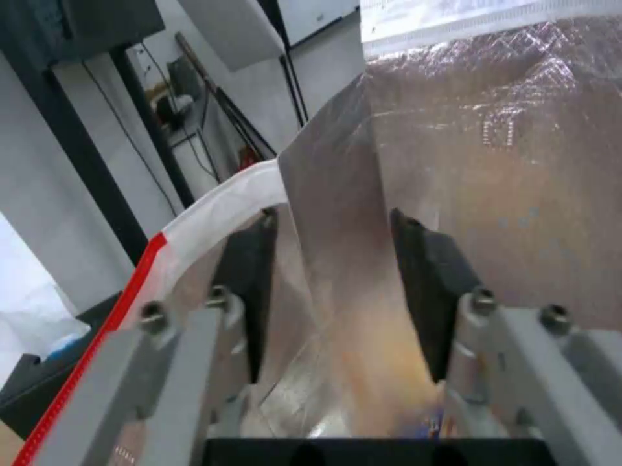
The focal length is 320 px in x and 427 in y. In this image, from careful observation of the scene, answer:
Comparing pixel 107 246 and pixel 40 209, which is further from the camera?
pixel 107 246

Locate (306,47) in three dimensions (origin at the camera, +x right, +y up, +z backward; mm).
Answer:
(-40, 1098, -2493)

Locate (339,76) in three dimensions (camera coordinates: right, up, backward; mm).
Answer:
(229, 980, -2642)

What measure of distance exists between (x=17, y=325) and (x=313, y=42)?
2.380 meters

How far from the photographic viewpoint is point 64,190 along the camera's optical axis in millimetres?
678

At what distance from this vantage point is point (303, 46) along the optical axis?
2.482 meters

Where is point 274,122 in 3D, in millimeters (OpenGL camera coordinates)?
(-309, 684, -2608)

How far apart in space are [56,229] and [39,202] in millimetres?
47

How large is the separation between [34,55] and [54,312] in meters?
0.346

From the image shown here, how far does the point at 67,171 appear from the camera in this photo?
2.293 ft

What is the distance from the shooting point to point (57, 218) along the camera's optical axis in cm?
64.5

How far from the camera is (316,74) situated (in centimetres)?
259.2

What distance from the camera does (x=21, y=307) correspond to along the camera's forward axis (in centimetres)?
51.4

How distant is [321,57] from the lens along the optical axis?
100.38 inches

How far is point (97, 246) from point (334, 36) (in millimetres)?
2251

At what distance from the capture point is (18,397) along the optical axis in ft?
1.727

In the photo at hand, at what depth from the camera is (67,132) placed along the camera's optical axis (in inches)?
24.33

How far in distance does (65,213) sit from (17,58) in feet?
0.751

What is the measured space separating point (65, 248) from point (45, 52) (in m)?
0.284
